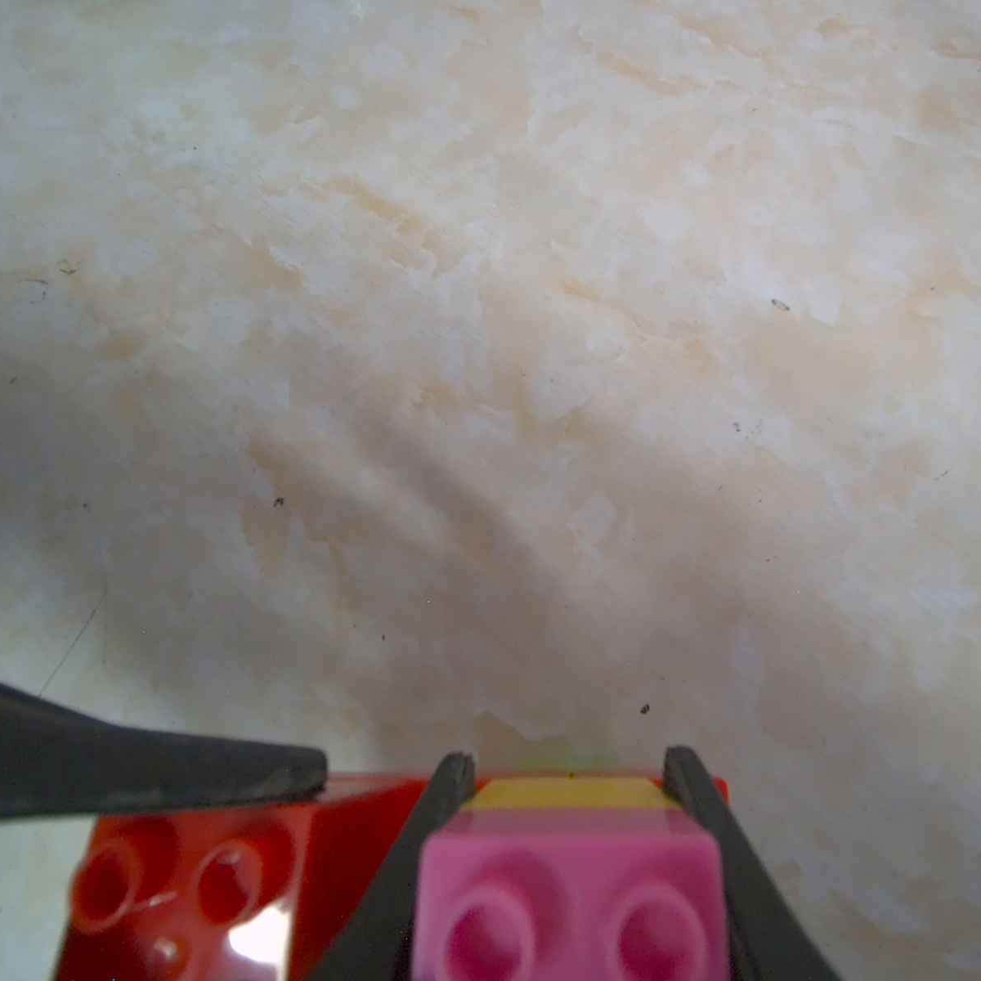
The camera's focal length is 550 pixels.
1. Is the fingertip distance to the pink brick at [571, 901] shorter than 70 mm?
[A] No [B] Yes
B
